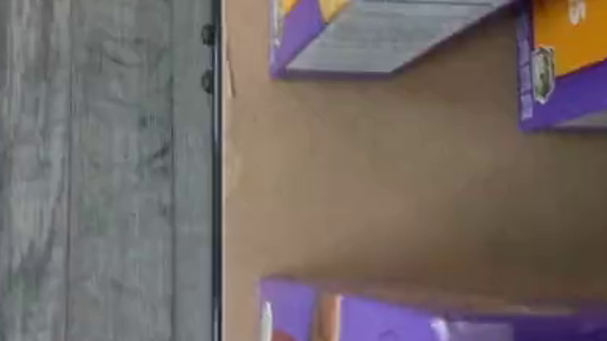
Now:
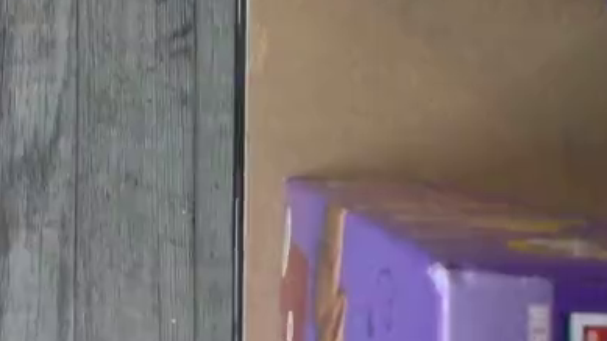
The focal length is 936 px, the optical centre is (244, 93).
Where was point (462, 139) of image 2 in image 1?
[405, 241]
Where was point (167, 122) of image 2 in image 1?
[149, 232]
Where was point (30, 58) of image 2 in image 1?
[28, 178]
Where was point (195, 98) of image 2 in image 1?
[173, 211]
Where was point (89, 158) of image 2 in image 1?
[80, 266]
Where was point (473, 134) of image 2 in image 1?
[414, 237]
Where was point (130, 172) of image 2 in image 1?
[115, 277]
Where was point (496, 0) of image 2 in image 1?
[428, 125]
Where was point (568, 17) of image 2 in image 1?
[487, 139]
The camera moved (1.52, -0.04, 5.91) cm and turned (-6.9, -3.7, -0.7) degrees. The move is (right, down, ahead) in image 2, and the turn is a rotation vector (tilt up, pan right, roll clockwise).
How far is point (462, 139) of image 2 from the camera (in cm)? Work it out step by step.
Same point in image 1: (405, 241)
Lens distortion: small
Without the rotation = (405, 241) rotated by (6.9, 3.7, 0.7) degrees = (465, 131)
Disparity in y = 131 - 139 = -8 px, too small to triangulate
Estimated depth ~ 31.5 cm
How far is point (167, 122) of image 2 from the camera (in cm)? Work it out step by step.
Same point in image 1: (149, 232)
Lens distortion: small
Without the rotation = (149, 232) rotated by (6.9, 3.7, 0.7) degrees = (210, 117)
Disparity in x = 210 - 167 = 43 px
Pixels from centre = 210 - 244 = -34 px
Depth = (focal length * move right - pixels from centre * move ahead) / disparity = (936 * 1.52 - (-34) * 5.91) / 43 = (1422.72 - (-200.94)) / 43 = 1623.66 / 43 = 37.8 cm
